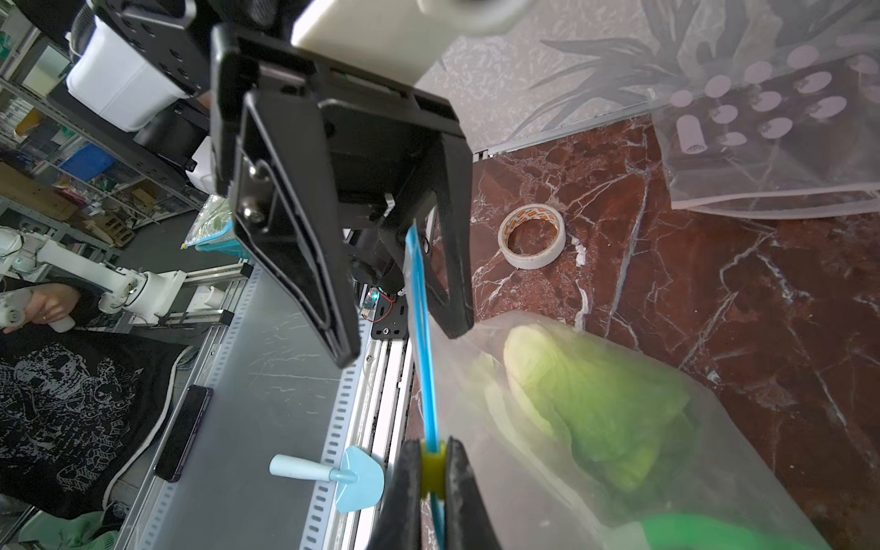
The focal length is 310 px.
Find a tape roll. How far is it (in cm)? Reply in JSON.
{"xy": [527, 212], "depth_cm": 47.5}
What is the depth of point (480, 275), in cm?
48.2
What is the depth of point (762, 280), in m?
0.324
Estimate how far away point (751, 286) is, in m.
0.326
